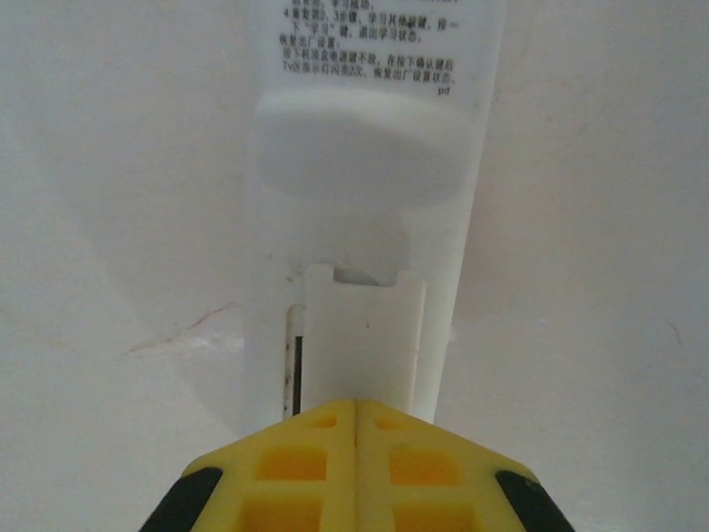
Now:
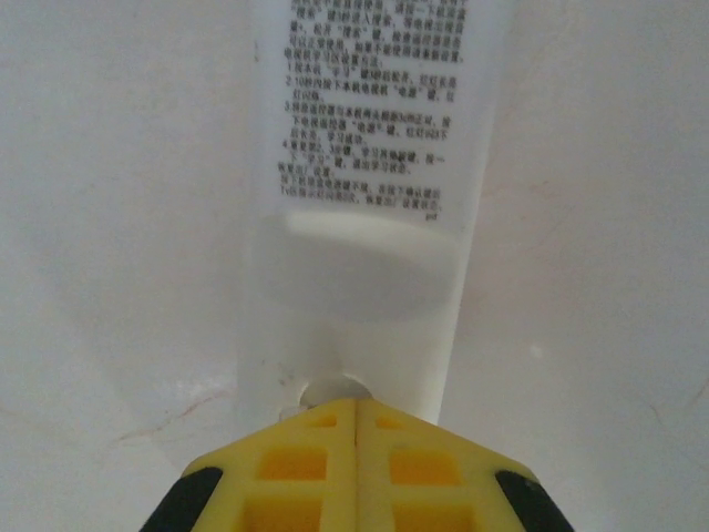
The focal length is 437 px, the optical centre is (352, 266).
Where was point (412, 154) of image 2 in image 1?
[423, 19]
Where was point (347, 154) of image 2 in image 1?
[353, 21]
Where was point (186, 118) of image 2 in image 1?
[185, 3]
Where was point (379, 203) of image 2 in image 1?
[388, 76]
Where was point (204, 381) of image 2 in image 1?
[212, 291]
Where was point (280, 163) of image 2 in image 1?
[282, 35]
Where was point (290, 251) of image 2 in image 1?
[295, 133]
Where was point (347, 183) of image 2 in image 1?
[353, 55]
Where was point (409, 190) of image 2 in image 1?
[420, 60]
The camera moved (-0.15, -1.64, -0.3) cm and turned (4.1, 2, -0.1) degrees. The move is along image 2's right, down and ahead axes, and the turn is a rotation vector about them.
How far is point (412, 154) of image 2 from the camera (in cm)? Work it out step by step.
Same point in image 1: (423, 19)
Lens distortion: small
Without the rotation = (423, 19) rotated by (-4.1, -2, 0.1) degrees = (406, 60)
Parallax in y = 60 − 154 = -94 px
Pixels from centre = 60 − 266 = -206 px
Depth = (focal length × move down − pixels from centre × move ahead) / parallax = (437 × (-1.64) − (-206) × (-0.3)) / (-94) = (-716.68 − 61.8) / (-94) = -778.48 / (-94) = 8.3 cm
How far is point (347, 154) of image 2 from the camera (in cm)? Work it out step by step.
Same point in image 1: (353, 21)
Lens distortion: small
Without the rotation = (353, 21) rotated by (-4.1, -2, 0.1) degrees = (338, 60)
Parallax in y = 60 − 154 = -94 px
Pixels from centre = 60 − 266 = -206 px
Depth = (focal length × move down − pixels from centre × move ahead) / parallax = (437 × (-1.64) − (-206) × (-0.3)) / (-94) = (-716.68 − 61.8) / (-94) = -778.48 / (-94) = 8.3 cm
